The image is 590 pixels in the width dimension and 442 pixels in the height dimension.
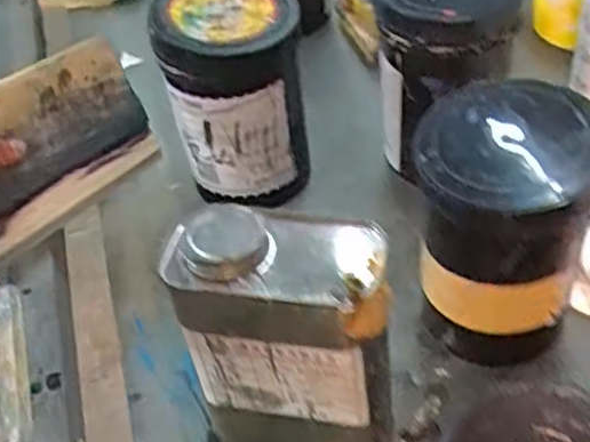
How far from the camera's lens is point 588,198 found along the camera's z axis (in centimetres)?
43.0

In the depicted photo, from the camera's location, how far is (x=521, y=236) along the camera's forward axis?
42.6cm

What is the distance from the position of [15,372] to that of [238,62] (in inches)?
9.96

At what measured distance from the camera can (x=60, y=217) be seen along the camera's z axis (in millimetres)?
626

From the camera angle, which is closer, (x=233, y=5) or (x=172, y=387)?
(x=172, y=387)

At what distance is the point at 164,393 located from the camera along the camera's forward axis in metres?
0.535

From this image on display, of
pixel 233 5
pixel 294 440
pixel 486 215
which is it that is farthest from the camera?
pixel 233 5

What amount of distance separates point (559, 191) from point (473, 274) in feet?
0.282

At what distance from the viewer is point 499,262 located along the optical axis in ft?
1.474

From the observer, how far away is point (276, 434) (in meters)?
0.501

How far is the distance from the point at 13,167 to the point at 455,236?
32.6 cm

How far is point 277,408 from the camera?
437 mm

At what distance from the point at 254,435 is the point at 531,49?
0.518 meters

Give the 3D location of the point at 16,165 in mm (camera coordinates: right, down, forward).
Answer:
(-202, -41, 573)

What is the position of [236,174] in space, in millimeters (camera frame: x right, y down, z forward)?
(-47, -38, 625)

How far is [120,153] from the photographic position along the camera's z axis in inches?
26.62

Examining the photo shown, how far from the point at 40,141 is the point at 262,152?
16.8 centimetres

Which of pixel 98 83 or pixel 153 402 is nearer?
pixel 153 402

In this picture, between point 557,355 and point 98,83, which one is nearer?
point 557,355

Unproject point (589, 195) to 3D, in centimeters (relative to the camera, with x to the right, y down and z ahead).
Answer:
(17.0, -1.5, 42.7)

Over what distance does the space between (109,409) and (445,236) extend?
1304 millimetres

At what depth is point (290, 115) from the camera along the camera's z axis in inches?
23.82

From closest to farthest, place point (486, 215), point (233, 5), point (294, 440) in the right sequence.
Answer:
1. point (486, 215)
2. point (294, 440)
3. point (233, 5)
